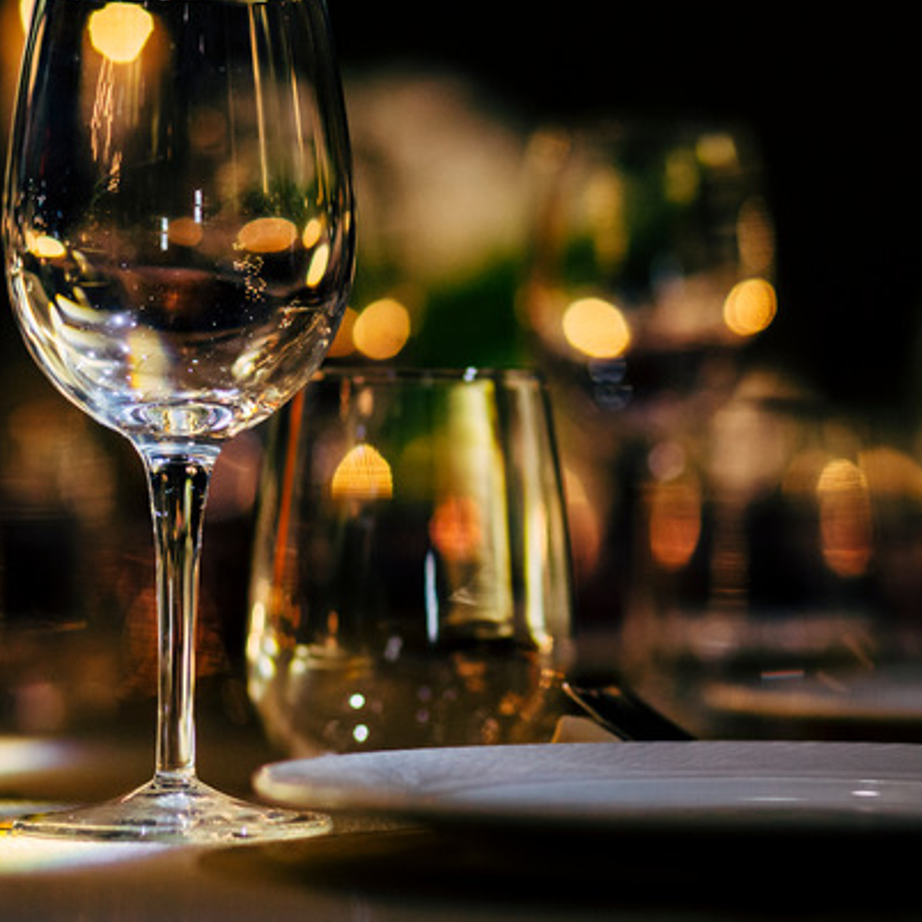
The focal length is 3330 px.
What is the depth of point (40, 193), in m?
0.838
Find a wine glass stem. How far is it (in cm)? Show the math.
Pixel: (177, 599)
Edges: (175, 783), (180, 450)
Apparent size = sqrt((180 - 175)^2 + (783 - 450)^2) = 333 px
Physical size: about 8.5 cm
Distance = focal length * physical size / apparent size = 3330 * 8.5 / 333 = 85.0 cm
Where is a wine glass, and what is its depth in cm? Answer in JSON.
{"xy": [175, 269], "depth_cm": 83.3}
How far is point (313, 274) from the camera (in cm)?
84.8
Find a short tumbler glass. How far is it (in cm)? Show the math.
Pixel: (409, 563)
Edges: (386, 746), (432, 374)
Apparent size = sqrt((432 - 386)^2 + (746 - 374)^2) = 375 px
Physical size: about 10.5 cm
Distance = focal length * physical size / apparent size = 3330 * 10.5 / 375 = 93.2 cm
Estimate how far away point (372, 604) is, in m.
0.926
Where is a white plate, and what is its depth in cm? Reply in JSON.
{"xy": [767, 790], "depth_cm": 78.3}
